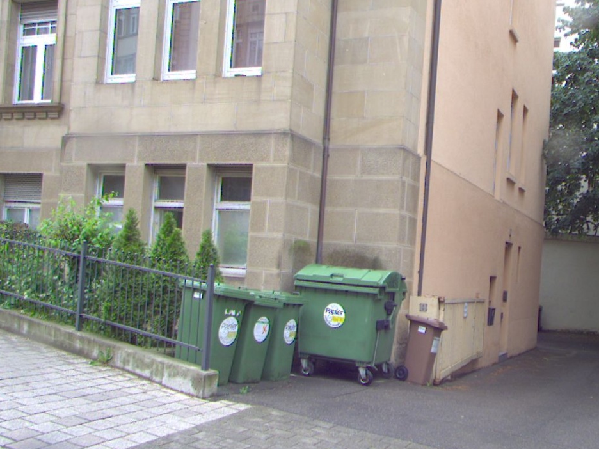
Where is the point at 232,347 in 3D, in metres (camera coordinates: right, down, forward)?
(-0.69, 1.27, 6.91)

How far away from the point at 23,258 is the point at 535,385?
27.6 feet

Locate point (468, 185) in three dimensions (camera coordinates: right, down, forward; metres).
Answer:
(3.18, -0.71, 11.65)

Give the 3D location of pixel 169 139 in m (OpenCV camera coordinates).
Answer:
(-1.81, -1.16, 9.68)

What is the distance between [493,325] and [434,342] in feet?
19.1

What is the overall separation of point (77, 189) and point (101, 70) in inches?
71.9

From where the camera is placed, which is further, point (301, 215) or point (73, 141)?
point (73, 141)

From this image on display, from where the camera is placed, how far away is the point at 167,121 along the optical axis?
979cm

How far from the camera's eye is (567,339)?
22434 millimetres

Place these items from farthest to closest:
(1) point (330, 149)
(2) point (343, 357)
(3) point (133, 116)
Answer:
(3) point (133, 116)
(1) point (330, 149)
(2) point (343, 357)

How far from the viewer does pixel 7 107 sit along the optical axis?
1285cm

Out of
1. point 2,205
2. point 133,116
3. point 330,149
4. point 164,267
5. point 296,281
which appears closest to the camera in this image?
point 164,267

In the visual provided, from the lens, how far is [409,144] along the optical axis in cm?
915

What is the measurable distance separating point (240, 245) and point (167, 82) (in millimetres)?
2585

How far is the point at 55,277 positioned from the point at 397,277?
4.26 m

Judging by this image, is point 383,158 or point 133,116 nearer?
point 383,158

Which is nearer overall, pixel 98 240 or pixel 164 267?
pixel 164 267

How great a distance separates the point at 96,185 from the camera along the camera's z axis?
34.8 feet

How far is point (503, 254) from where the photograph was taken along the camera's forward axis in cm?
1435

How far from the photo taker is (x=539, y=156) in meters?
18.2

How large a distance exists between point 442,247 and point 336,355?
3.32 metres

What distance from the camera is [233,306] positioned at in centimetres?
680

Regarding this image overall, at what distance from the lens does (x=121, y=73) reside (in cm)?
1121
